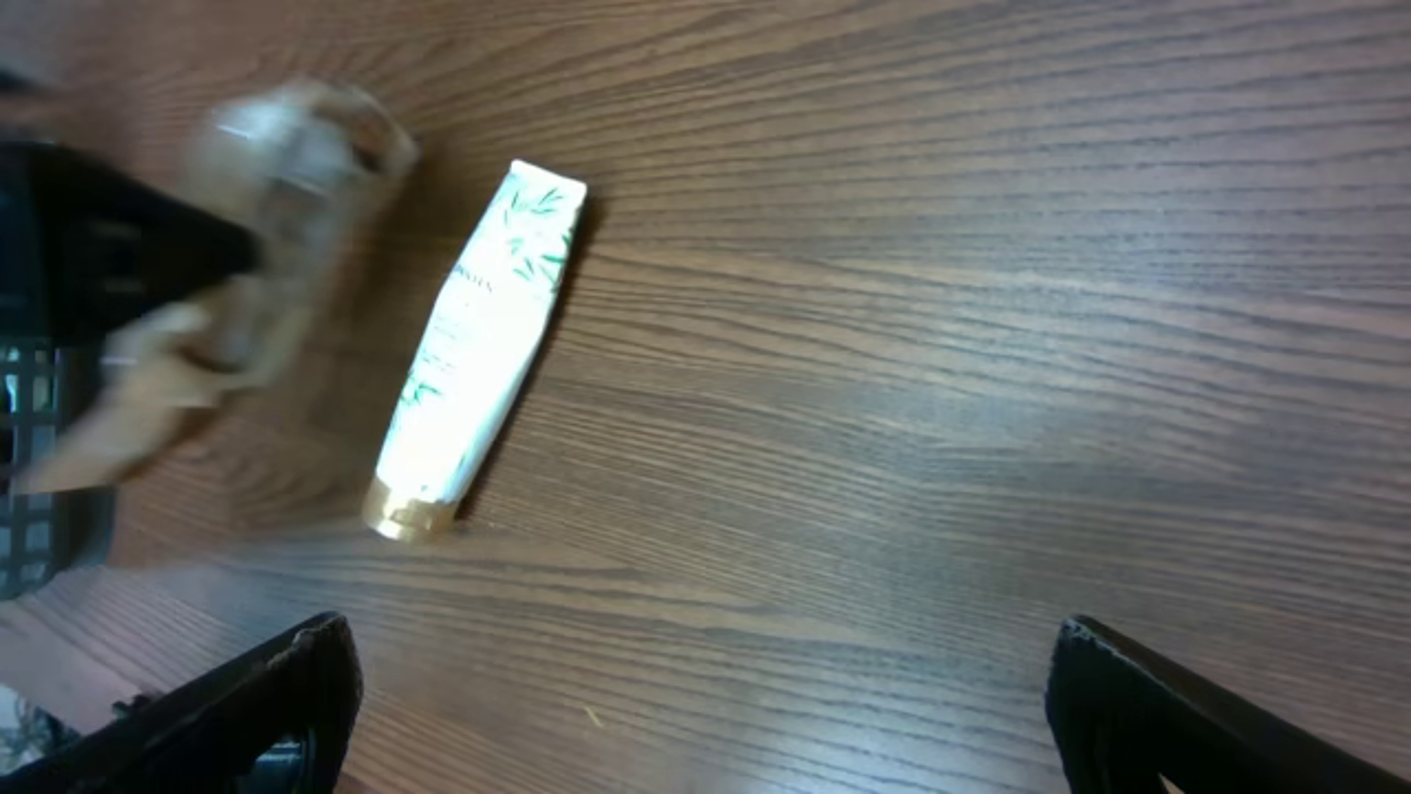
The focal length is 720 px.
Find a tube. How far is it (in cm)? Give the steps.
Position in the image: (497, 296)
Opposite edges: (401, 539), (547, 172)
Size in the image = sqrt((547 - 401)^2 + (539 - 172)^2) = 395 px
Actual size: about 21.1 cm
Depth = focal length * actual size / size in the image = 720 * 21.1 / 395 = 38.5 cm
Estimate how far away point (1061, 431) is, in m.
0.29
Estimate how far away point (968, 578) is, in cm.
30.1
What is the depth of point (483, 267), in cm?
37.4
